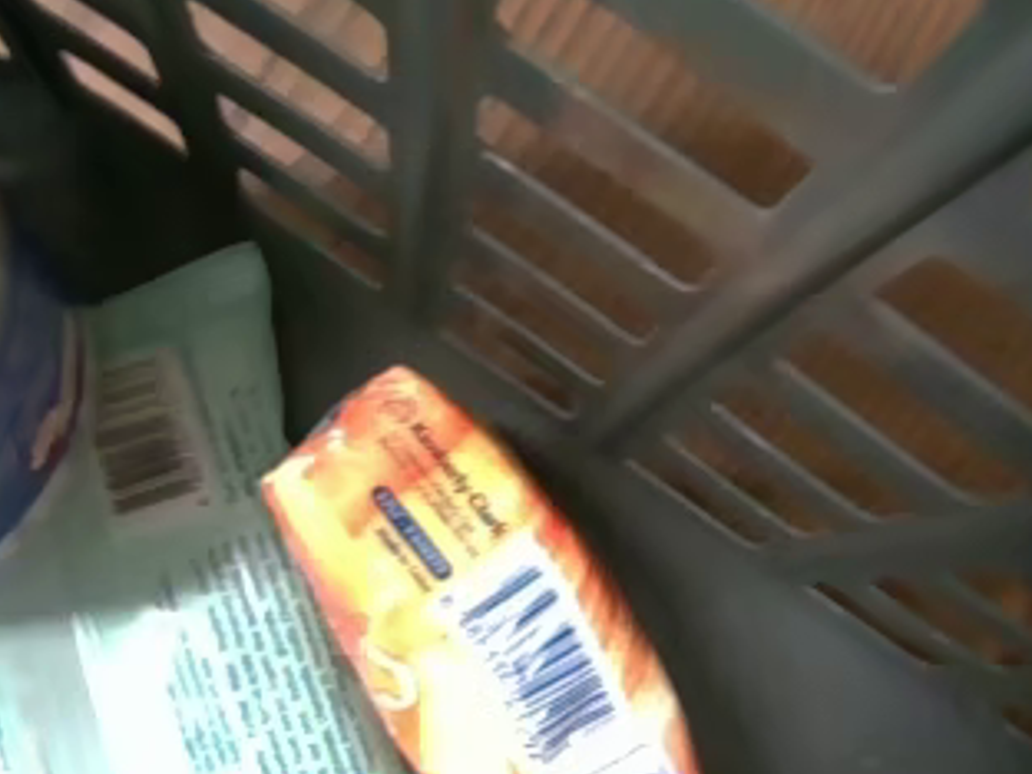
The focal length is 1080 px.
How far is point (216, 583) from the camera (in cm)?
16.1
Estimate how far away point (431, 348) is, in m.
0.17
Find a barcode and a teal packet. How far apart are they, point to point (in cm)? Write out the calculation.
Barcode: pixel (150, 444), depth ≈ 16.4 cm
Teal packet: pixel (163, 686), depth ≈ 15.7 cm
Difference in the image plane ≈ 3.6 cm
Depth difference = 16.4 - 15.7 = 0.7 cm
Total distance = sqrt(difference in the image plane^2 + depth difference^2) = sqrt(3.6^2 + 0.7^2) = 3.7 cm
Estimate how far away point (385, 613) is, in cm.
13.6
